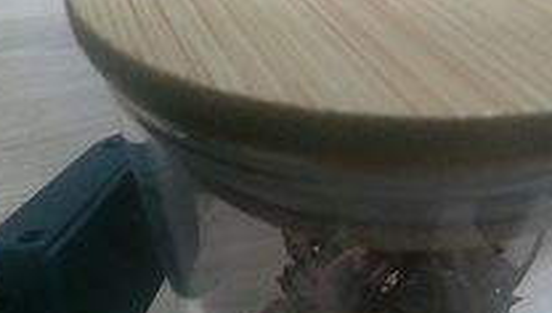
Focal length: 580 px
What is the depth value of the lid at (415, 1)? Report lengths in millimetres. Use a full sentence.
The distance from the camera to the lid at (415, 1) is 55mm.
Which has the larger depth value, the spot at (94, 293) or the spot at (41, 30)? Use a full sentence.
Of the spot at (94, 293) and the spot at (41, 30), the more remote from the camera is the spot at (41, 30).
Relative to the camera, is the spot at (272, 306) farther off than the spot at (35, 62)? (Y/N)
N
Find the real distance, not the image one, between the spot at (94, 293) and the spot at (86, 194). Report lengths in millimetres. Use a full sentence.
Going straight from the spot at (94, 293) to the spot at (86, 194) covers 12mm.
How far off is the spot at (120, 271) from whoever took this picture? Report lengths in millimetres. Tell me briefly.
The scene depth at the spot at (120, 271) is 81mm.
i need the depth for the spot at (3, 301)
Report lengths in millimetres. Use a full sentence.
By my estimate, the spot at (3, 301) is 70mm from the camera.
